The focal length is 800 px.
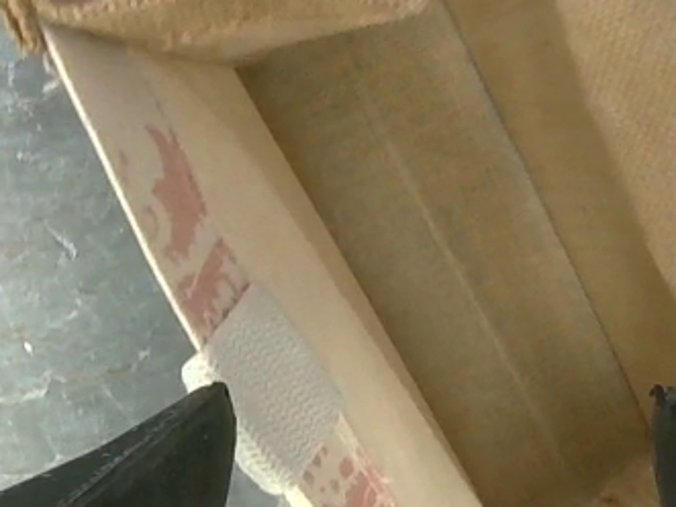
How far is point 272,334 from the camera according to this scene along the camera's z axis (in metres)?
0.186

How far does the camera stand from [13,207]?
395 mm

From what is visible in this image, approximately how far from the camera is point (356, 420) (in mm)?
207

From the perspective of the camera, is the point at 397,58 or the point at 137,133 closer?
the point at 137,133

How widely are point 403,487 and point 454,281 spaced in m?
0.223

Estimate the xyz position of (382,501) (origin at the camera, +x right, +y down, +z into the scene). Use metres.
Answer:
(0.012, 0.065, 0.204)

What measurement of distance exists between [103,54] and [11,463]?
31.3 centimetres

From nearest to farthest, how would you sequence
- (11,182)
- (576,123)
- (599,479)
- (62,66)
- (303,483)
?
1. (62,66)
2. (303,483)
3. (11,182)
4. (576,123)
5. (599,479)

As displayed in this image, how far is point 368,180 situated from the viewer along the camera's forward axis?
16.29 inches

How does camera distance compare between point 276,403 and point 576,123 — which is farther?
point 576,123

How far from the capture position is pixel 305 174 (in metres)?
0.409

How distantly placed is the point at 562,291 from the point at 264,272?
0.281 metres

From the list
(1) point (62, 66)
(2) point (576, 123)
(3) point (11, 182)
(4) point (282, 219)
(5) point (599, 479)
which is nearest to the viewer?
(1) point (62, 66)

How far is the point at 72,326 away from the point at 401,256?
16.7 centimetres

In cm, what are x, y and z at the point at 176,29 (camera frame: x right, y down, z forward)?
(-3.1, -4.4, 16.9)

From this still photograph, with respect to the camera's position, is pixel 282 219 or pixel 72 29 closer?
pixel 72 29

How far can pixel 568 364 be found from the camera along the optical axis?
17.67 inches

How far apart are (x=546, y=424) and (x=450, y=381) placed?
0.221 feet

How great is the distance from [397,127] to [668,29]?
0.655 ft

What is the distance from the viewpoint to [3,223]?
396 millimetres

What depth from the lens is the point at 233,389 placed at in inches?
6.72

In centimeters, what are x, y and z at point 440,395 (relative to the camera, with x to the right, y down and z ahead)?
(5.7, 8.0, 44.1)

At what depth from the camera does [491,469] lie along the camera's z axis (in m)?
0.453
